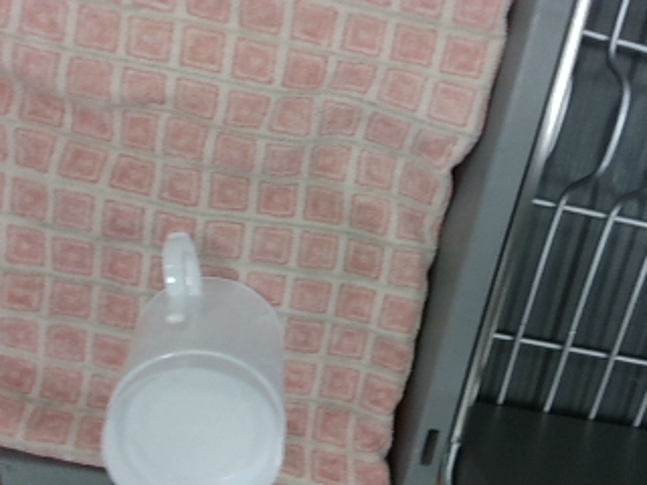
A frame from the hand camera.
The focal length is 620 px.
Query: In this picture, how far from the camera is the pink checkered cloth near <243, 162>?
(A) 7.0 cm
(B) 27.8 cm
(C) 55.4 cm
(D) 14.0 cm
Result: B
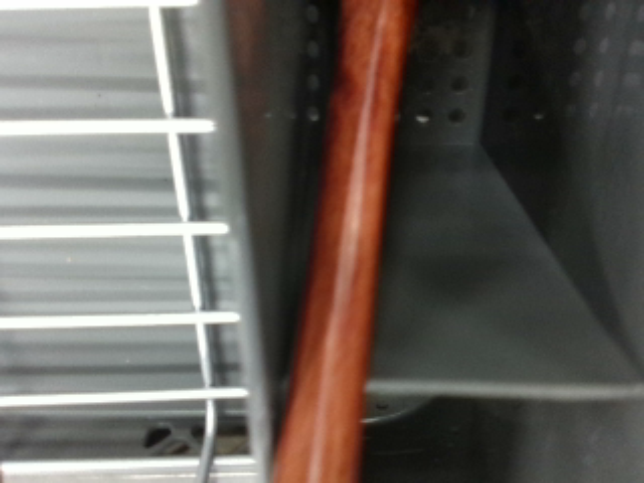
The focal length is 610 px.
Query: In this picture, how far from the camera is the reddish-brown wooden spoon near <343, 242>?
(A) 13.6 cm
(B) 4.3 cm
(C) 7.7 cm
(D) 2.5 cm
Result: C
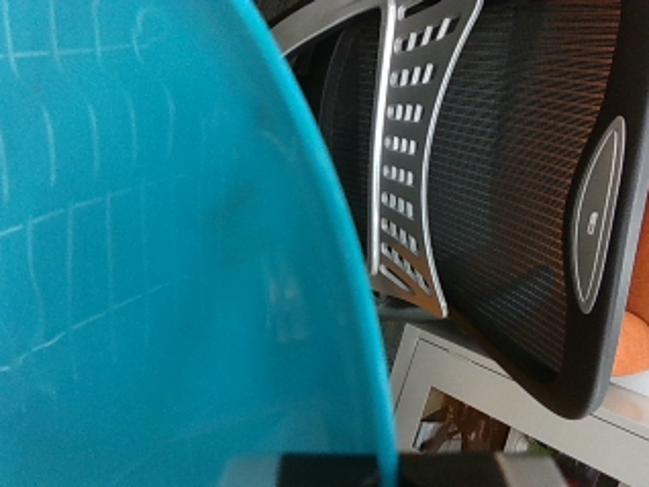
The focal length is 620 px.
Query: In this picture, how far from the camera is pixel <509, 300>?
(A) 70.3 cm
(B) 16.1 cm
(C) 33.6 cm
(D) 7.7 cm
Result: A
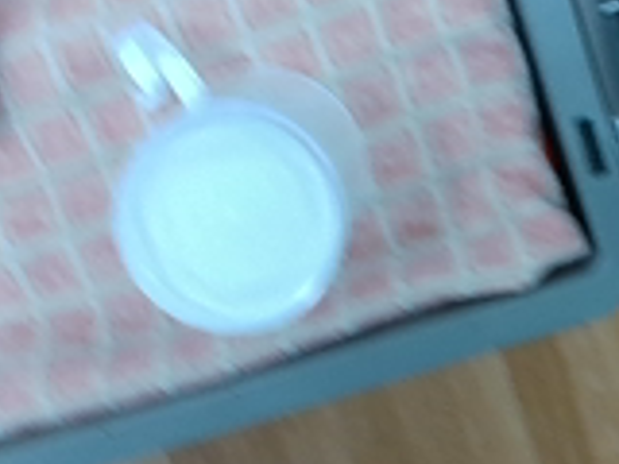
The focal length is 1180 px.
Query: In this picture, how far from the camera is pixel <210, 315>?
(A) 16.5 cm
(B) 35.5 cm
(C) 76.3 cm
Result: B
